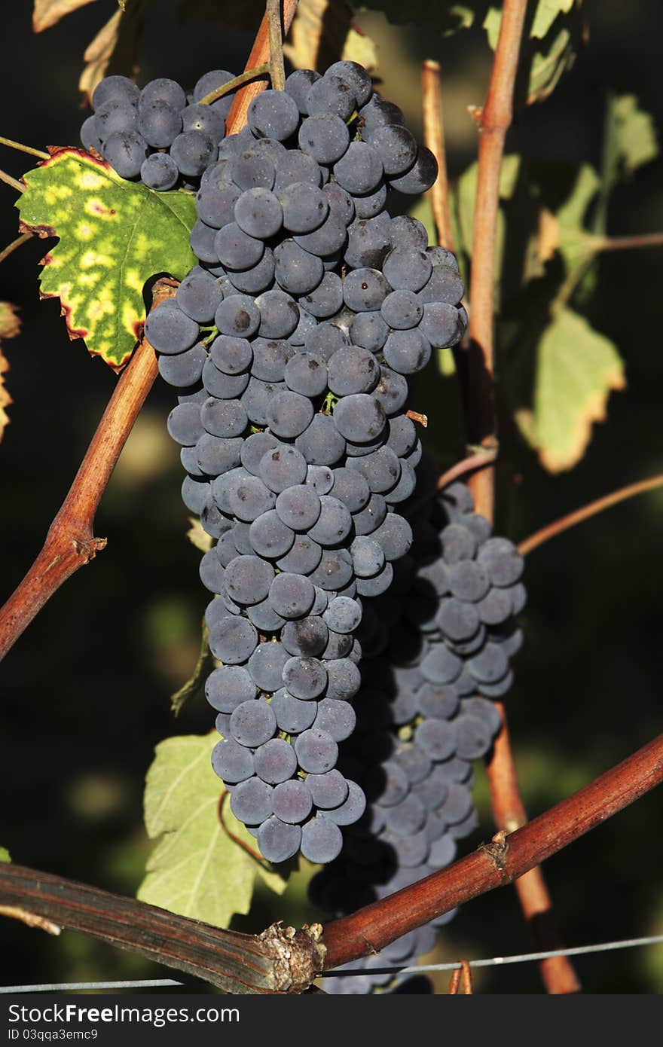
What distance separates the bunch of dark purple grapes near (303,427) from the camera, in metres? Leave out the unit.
0.458
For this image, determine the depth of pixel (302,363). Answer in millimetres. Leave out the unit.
455
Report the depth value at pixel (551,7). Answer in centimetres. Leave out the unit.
58.7
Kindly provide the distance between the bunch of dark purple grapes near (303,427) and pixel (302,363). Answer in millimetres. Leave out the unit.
18
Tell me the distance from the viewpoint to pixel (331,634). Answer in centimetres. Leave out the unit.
46.7
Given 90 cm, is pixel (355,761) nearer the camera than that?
yes
